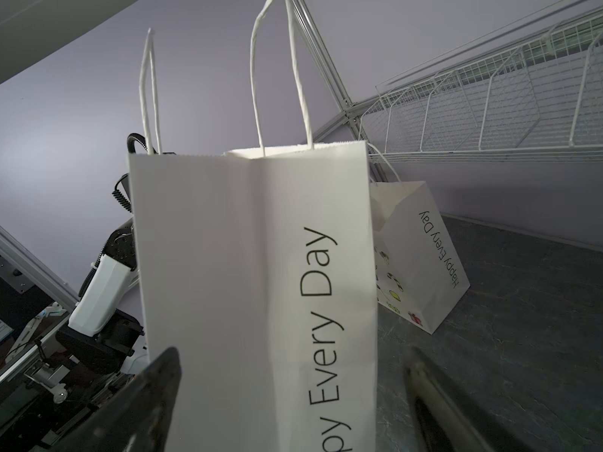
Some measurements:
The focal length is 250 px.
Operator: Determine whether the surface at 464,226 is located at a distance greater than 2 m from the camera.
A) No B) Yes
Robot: A) No
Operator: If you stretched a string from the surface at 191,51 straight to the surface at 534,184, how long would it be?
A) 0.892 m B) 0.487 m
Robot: A) 0.892 m
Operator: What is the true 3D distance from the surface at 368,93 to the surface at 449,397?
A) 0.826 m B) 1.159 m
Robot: A) 0.826 m
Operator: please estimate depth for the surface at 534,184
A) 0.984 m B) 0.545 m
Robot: B) 0.545 m
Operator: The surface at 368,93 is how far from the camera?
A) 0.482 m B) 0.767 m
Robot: B) 0.767 m
